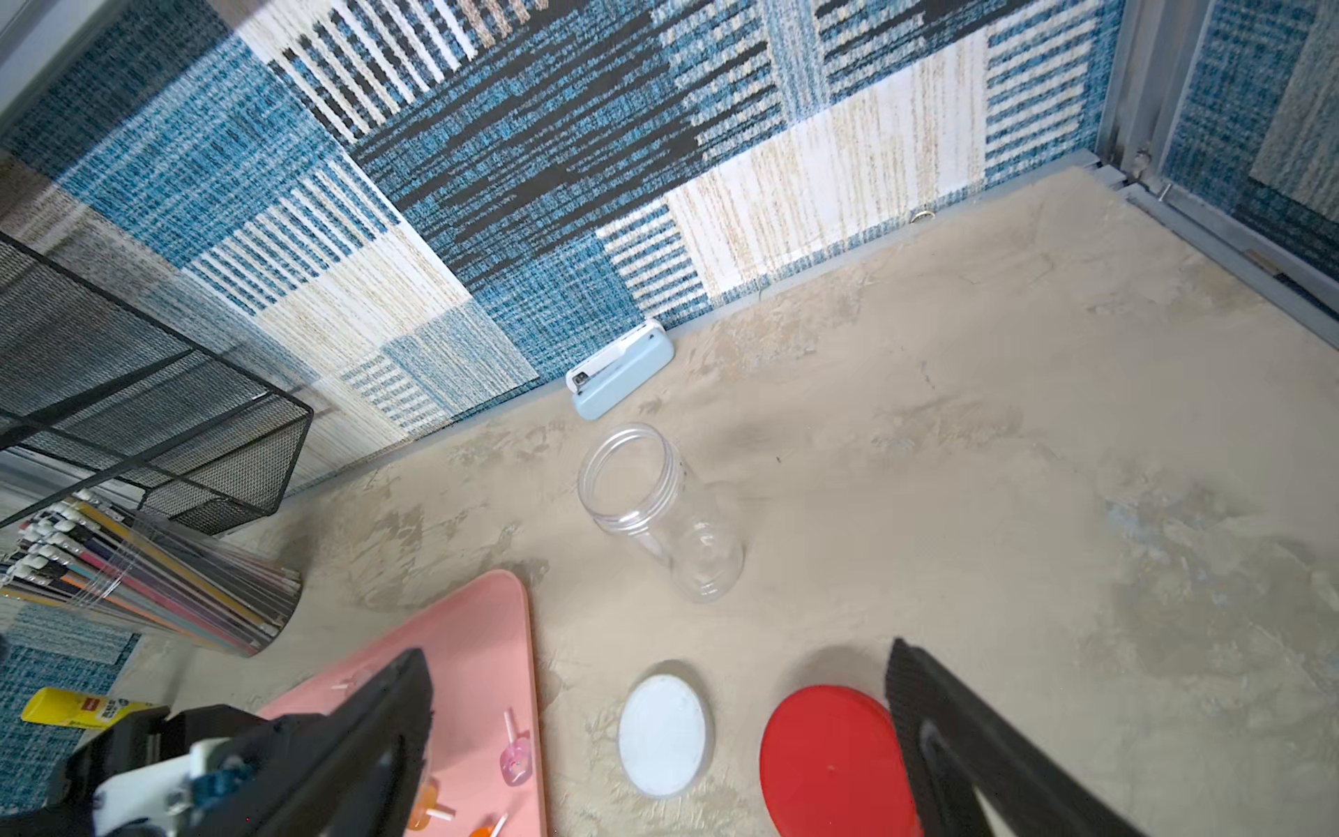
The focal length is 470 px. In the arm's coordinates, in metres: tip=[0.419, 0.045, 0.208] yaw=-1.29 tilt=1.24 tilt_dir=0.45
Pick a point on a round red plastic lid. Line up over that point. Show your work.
Round red plastic lid: at (830, 762)
Going straight down, the gripper lands at: (825, 787)
Error right in the picture ≈ 0.004 m
Error up in the picture ≈ 0.008 m
Picture right, in the arm's axes = (cos(yaw), sin(yaw)) = (cos(-1.29), sin(-1.29)) = (0.277, -0.961)
Picture up, in the arm's axes = (-sin(yaw), cos(yaw)) = (0.961, 0.277)
Move = error right * picture right + error up * picture up = 0.004 * (0.277, -0.961) + 0.008 * (0.961, 0.277) = (0.009, -0.002) m
New position = tip + move = (0.419, 0.045) + (0.009, -0.002) = (0.428, 0.043) m
Distance to move = sqrt(0.009^2 + (-0.002)^2) = 0.009 m
Lined up before moving (within 0.02 m)? 0.009 < 0.02, so yes
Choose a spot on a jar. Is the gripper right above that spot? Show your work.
Jar: at (639, 463)
Going straight down, the gripper lands at: (825, 787)
Error right in the picture ≈ -0.052 m
Error up in the picture ≈ 0.120 m
Picture right, in the arm's axes = (cos(yaw), sin(yaw)) = (cos(-1.29), sin(-1.29)) = (0.277, -0.961)
Picture up, in the arm's axes = (-sin(yaw), cos(yaw)) = (0.961, 0.277)
Move = error right * picture right + error up * picture up = -0.052 * (0.277, -0.961) + 0.120 * (0.961, 0.277) = (0.101, 0.083) m
New position = tip + move = (0.419, 0.045) + (0.101, 0.083) = (0.520, 0.128) m
Distance to move = sqrt(0.101^2 + 0.083^2) = 0.131 m
Lined up (within 0.02 m)? 0.131 >= 0.02, so no
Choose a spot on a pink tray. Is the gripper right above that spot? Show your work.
Pink tray: at (471, 635)
Going straight down, the gripper lands at: (825, 787)
Error right in the picture ≈ -0.253 m
Error up in the picture ≈ 0.100 m
Picture right, in the arm's axes = (cos(yaw), sin(yaw)) = (cos(-1.29), sin(-1.29)) = (0.277, -0.961)
Picture up, in the arm's axes = (-sin(yaw), cos(yaw)) = (0.961, 0.277)
Move = error right * picture right + error up * picture up = -0.253 * (0.277, -0.961) + 0.100 * (0.961, 0.277) = (0.026, 0.271) m
New position = tip + move = (0.419, 0.045) + (0.026, 0.271) = (0.445, 0.316) m
Distance to move = sqrt(0.026^2 + 0.271^2) = 0.272 m
Lined up (within 0.02 m)? 0.272 >= 0.02, so no
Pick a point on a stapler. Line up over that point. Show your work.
Stapler: at (616, 370)
Going straight down, the gripper lands at: (825, 787)
Error right in the picture ≈ -0.124 m
Error up in the picture ≈ 0.296 m
Picture right, in the arm's axes = (cos(yaw), sin(yaw)) = (cos(-1.29), sin(-1.29)) = (0.277, -0.961)
Picture up, in the arm's axes = (-sin(yaw), cos(yaw)) = (0.961, 0.277)
Move = error right * picture right + error up * picture up = -0.124 * (0.277, -0.961) + 0.296 * (0.961, 0.277) = (0.250, 0.201) m
New position = tip + move = (0.419, 0.045) + (0.250, 0.201) = (0.669, 0.246) m
Distance to move = sqrt(0.250^2 + 0.201^2) = 0.321 m
Lined up before moving (within 0.02 m)? 0.321 >= 0.02, so no
